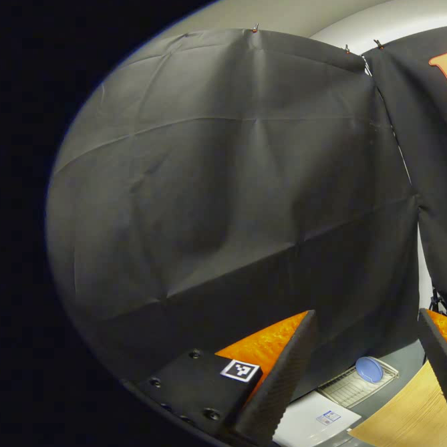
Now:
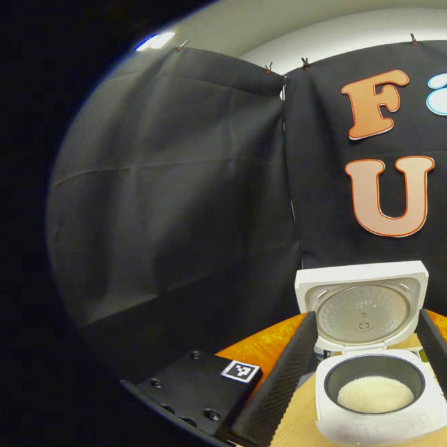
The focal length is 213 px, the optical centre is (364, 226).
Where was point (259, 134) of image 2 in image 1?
[364, 101]
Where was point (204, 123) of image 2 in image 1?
[316, 87]
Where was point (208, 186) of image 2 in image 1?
[336, 139]
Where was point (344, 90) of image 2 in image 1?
[431, 62]
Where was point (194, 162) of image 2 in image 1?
[318, 117]
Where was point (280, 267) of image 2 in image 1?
[401, 219]
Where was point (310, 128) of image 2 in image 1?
[408, 95]
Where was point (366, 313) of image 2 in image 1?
out of view
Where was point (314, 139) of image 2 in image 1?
[415, 104]
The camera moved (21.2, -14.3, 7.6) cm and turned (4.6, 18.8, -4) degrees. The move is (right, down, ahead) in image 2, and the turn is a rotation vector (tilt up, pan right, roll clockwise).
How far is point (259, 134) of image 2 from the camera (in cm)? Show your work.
In image 1: (364, 101)
Lens distortion: too large to triangulate
Depth by eye ≈ 73.3 cm
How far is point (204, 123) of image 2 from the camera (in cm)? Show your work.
In image 1: (316, 87)
Lens distortion: too large to triangulate
Depth by eye ≈ 48.6 cm
